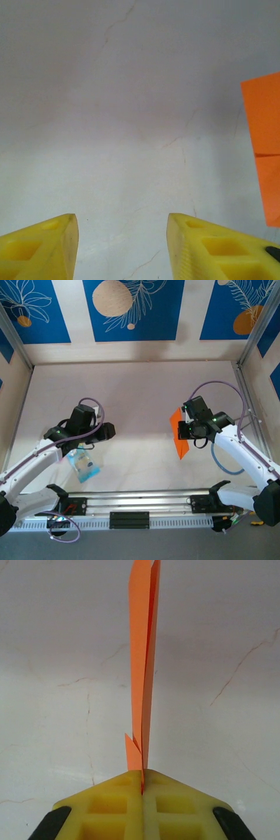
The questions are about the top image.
Please report the distance between the lens and the creased paper plane located at (x=277, y=157). [cm] A rough figure will do. 28 centimeters
How far should you strafe to line up with the creased paper plane located at (x=277, y=157) (cm)? A rough figure will do. right by 20 centimeters
